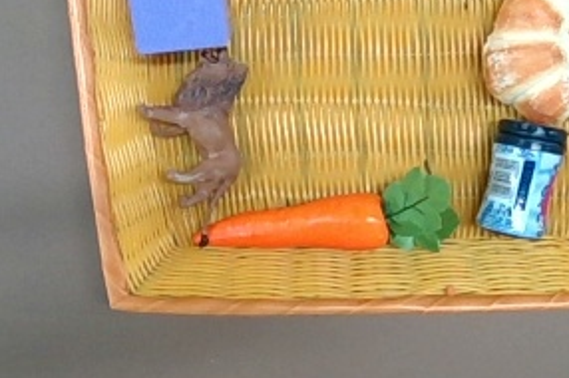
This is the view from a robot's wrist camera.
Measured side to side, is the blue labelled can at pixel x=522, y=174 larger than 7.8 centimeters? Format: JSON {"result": false}
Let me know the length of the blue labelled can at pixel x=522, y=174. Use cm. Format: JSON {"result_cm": 7.6}
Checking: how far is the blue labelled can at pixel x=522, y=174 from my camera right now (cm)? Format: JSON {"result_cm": 52.4}
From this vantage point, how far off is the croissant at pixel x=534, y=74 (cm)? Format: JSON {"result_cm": 51.2}
